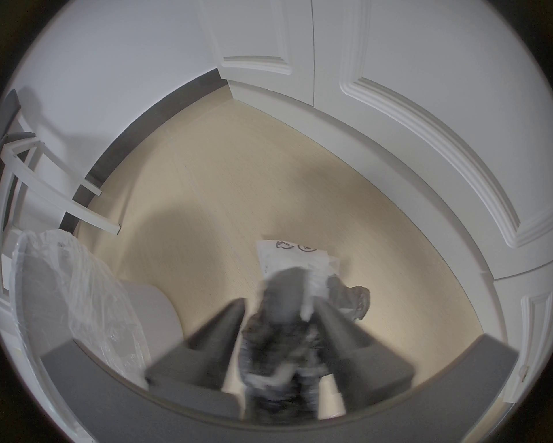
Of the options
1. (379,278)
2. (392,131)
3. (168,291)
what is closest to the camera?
(392,131)

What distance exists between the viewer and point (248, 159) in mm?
305

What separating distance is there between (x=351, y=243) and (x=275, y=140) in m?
0.27

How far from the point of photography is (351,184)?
249mm

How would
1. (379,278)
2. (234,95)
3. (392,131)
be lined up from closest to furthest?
(392,131), (379,278), (234,95)

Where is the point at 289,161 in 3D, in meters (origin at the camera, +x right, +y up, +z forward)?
(0.028, 0.124, 0.288)

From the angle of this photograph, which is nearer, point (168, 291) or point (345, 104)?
point (345, 104)

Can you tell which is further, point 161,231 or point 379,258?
point 161,231

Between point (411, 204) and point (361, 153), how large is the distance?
117 millimetres

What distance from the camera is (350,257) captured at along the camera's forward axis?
20.6 cm

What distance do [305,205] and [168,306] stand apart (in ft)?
1.00

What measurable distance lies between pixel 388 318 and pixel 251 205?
286 mm

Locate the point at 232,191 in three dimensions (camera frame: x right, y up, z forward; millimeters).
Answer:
(-85, 59, 280)

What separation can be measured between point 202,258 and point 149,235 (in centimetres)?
16.9

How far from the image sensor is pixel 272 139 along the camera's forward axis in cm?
32.0

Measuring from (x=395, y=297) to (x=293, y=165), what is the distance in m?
0.29

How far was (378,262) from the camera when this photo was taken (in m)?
0.19

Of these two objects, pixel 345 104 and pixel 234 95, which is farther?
pixel 234 95

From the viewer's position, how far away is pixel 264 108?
34.9 cm

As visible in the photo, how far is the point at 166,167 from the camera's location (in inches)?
13.70

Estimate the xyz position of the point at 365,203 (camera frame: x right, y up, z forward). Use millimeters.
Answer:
(156, 33, 232)

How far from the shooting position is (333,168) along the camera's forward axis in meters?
0.27

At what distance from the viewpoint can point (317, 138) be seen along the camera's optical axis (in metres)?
0.28
